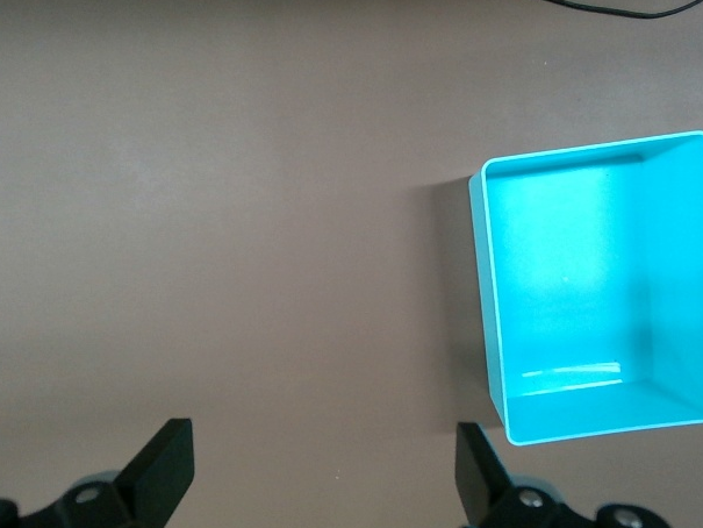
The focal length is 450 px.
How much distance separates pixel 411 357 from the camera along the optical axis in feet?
1.963

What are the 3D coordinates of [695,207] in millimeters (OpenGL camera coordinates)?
(384, 63, -491)

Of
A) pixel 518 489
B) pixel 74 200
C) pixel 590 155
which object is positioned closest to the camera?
pixel 518 489

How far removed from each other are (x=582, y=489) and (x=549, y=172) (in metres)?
0.438

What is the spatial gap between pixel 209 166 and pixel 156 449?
49.8 centimetres

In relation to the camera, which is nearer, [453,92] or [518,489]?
[518,489]

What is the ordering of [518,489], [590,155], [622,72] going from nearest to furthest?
[518,489] → [590,155] → [622,72]

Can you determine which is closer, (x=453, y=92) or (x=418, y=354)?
(x=453, y=92)

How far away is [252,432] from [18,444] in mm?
330

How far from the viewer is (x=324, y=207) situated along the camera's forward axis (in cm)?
57.8

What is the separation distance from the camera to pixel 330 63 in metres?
0.557

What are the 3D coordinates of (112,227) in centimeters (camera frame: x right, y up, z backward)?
(-31.2, 4.8, -58.8)

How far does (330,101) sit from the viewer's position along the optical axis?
0.562m

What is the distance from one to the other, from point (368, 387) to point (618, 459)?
1.185 ft

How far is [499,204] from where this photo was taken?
0.570 meters

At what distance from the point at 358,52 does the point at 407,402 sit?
45.6 cm

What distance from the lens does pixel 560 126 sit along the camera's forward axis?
1.833ft

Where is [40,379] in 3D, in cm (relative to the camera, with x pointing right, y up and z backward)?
(-42.6, -15.8, -61.5)

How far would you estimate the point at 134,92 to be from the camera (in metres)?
0.567

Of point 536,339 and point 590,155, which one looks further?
point 536,339

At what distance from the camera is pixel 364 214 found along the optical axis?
0.578m

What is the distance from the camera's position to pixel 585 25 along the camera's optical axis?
54.4cm

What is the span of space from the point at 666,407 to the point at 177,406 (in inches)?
24.46
